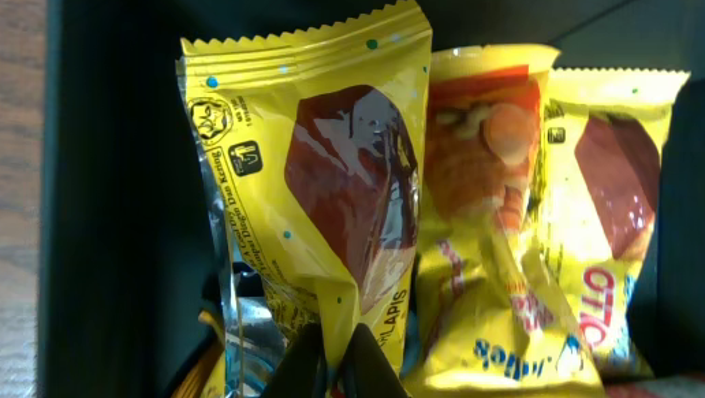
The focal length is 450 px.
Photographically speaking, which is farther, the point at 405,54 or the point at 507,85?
the point at 507,85

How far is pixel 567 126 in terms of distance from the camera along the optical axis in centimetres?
14.3

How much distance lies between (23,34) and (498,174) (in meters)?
0.152

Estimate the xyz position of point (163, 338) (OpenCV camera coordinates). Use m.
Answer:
(-0.059, 0.043, 0.135)

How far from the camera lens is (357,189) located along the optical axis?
3.05 inches

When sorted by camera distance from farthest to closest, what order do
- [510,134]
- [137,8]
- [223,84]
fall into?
[510,134], [137,8], [223,84]

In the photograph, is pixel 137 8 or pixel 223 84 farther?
pixel 137 8

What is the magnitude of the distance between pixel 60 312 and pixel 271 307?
0.036 meters

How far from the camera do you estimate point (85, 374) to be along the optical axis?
0.085m

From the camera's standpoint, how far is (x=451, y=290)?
0.420 feet

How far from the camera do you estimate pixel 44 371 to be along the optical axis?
0.068 m

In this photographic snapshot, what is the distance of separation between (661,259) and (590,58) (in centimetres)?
8.7

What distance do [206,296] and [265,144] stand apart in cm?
8.3

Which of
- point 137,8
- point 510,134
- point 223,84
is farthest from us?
point 510,134

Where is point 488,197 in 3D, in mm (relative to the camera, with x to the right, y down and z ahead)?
(38, 0, 127)

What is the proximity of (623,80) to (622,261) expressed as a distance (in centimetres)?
5.9

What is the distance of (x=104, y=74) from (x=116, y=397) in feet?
0.249

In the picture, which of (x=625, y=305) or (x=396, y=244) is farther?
(x=625, y=305)

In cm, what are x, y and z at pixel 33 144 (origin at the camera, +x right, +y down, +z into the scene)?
(-10.1, -1.7, 13.5)

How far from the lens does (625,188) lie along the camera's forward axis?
14.5 centimetres

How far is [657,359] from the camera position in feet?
0.579

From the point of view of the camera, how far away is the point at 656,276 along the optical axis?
0.178m

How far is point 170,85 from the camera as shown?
0.133 metres
